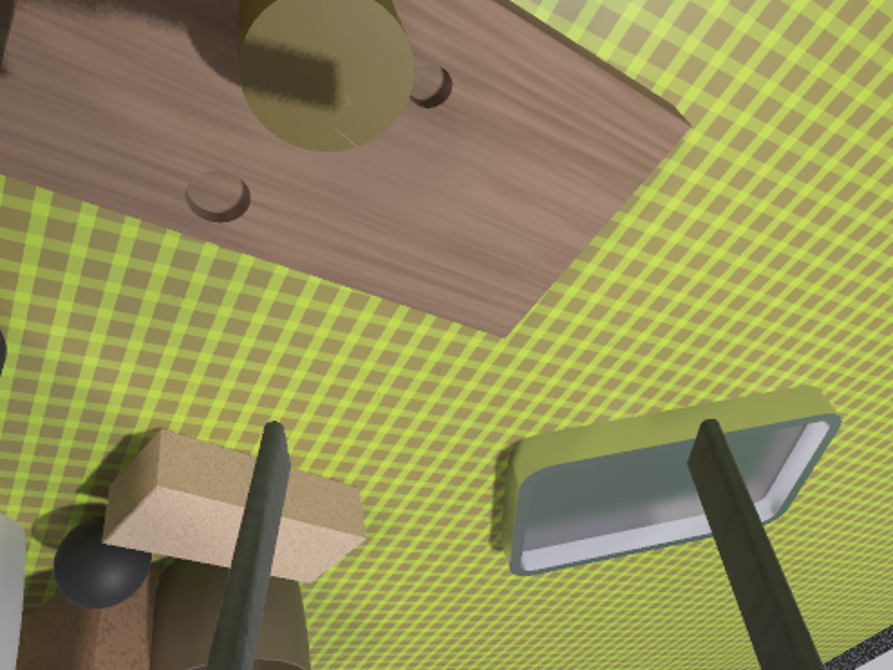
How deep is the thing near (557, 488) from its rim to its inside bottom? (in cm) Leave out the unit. 1.3
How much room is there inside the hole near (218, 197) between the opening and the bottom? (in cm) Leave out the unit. 0.5
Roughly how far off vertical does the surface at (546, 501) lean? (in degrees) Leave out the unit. 90
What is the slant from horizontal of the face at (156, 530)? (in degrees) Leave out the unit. 0
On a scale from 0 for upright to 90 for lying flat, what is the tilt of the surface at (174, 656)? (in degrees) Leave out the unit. 1
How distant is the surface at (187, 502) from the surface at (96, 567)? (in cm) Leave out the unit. 5.8
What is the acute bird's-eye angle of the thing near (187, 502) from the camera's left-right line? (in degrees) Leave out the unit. 43
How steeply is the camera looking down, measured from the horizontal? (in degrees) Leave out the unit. 43
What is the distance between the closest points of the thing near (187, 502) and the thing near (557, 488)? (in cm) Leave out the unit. 8.2
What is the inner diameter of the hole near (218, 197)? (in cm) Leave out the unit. 2.0
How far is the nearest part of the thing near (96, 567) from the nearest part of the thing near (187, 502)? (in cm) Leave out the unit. 0.8
